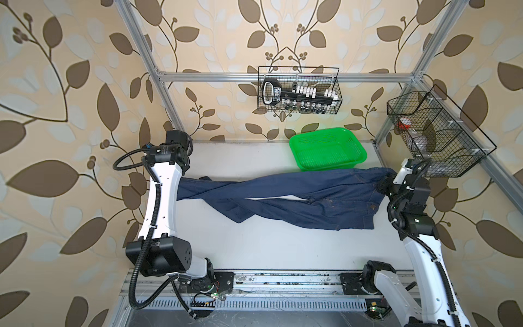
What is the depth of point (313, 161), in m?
1.13
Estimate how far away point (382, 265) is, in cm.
67.0
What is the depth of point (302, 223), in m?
0.89
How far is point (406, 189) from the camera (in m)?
0.53
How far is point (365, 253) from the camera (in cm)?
86.9
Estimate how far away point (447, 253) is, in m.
0.78
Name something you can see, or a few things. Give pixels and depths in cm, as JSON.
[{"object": "red capped clear bottle", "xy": [419, 141], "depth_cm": 81.5}]
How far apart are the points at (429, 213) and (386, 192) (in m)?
0.40
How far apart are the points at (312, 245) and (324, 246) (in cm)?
5.2
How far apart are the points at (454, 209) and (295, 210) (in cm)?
60.1
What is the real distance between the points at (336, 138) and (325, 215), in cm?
52.7
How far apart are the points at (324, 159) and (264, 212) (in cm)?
46.9
